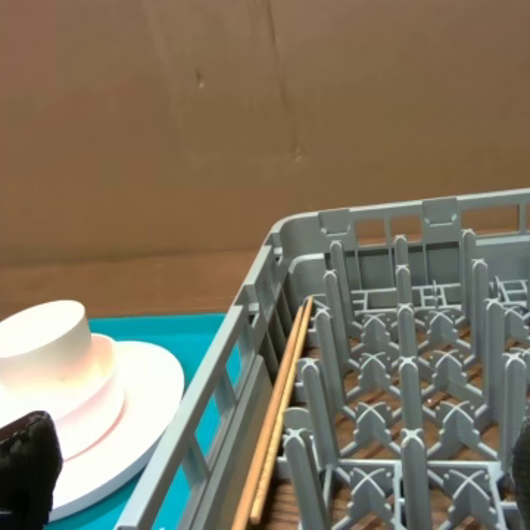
Ignoring sideways offset, the thin wooden stick at pixel (299, 343) is ahead of the fingertips along the gripper's axis by 260 millimetres.
In the left-right direction, the thin wooden stick at pixel (299, 343) is displaced from the claw by 11 millimetres to the right.
